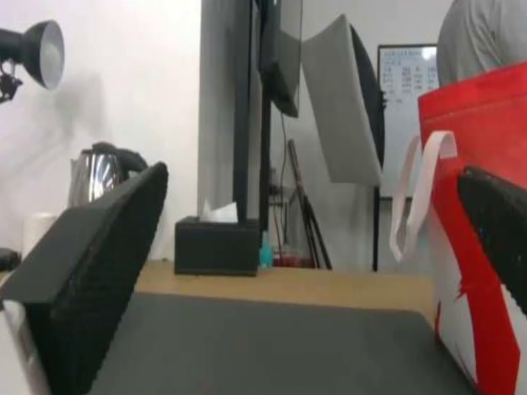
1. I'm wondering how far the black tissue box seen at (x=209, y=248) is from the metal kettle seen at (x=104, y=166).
302 mm
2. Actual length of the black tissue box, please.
202 mm
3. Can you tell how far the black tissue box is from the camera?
848 mm
